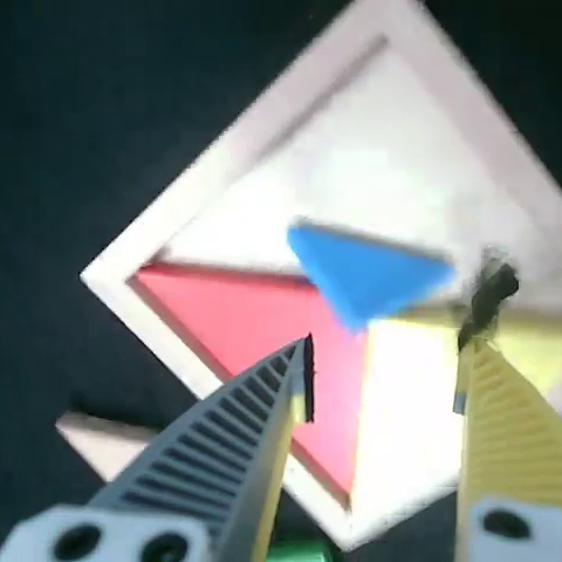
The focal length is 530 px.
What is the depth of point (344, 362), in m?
0.155
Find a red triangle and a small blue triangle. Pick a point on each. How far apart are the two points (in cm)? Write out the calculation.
Red triangle: pixel (237, 316), depth ≈ 15.5 cm
Small blue triangle: pixel (369, 280), depth ≈ 14.5 cm
Gap in the image plane ≈ 3.9 cm
Depth gap = 15.5 − 14.5 = 1.0 cm
Straight-line distance = √(gap in the image plane² + depth gap²) = √(3.9² + 1.0²) = 4.0 cm
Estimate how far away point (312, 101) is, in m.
0.132
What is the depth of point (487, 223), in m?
0.142
